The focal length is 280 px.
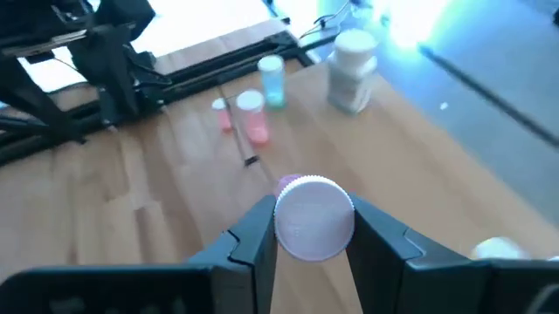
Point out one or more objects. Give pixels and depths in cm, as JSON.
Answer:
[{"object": "pink bottle", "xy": [312, 217], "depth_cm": 8.9}]

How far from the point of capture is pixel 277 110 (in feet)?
1.164

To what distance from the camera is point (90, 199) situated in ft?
1.551

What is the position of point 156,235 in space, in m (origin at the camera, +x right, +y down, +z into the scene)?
(-0.195, 0.117, 0.427)

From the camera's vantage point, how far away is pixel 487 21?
6.799 ft

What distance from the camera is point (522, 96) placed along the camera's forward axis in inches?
64.72

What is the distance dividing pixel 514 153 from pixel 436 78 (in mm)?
628

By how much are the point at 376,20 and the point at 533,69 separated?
3.577 ft

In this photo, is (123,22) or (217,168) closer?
(123,22)

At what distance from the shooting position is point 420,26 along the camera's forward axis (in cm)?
211.2

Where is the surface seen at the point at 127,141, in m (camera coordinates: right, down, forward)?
(-0.306, -0.032, 0.544)

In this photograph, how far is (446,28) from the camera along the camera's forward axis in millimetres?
2070

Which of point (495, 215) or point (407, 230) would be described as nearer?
point (407, 230)

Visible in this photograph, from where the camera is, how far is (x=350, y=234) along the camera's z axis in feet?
0.292

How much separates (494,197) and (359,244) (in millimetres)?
254

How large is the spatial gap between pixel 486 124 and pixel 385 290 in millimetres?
1835

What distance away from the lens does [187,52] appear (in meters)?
0.689
